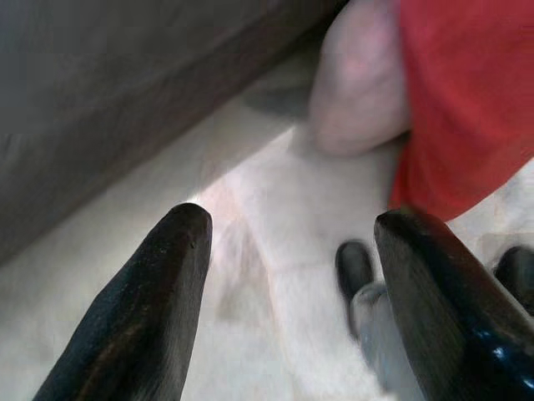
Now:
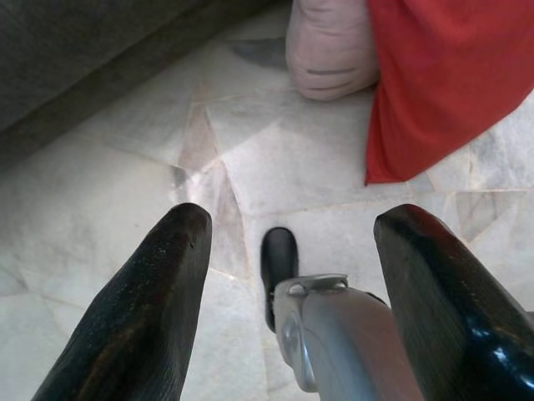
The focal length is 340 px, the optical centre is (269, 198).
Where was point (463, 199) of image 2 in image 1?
[488, 241]
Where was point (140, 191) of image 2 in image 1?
hidden
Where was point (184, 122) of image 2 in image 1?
[202, 179]
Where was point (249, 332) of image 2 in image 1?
[279, 386]
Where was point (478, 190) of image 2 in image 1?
[503, 233]
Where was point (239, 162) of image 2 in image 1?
[260, 217]
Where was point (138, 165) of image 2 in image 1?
hidden
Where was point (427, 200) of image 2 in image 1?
hidden
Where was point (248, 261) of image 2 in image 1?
[275, 315]
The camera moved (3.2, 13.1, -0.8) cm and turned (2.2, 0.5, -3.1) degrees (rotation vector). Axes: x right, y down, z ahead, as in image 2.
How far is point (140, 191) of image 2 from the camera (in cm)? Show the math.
In image 1: hidden, so can't triangulate
Estimated depth ≈ 66.0 cm
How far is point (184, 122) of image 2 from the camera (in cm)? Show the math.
In image 1: (202, 179)
Lens distortion: small
With the camera's turn undone = (202, 179) rotated by (-2.2, -0.5, 3.1) degrees = (200, 188)
Parallax in y = 188 − 122 = 66 px
Pixels from centre = 188 − 198 = -10 px
Depth = (focal length × move down − pixels from centre × move ahead) / parallax = (340 × 13.1 − (-10) × (-0.8)) / 66 = (4454 − 8) / 66 = 4446 / 66 = 67.4 cm
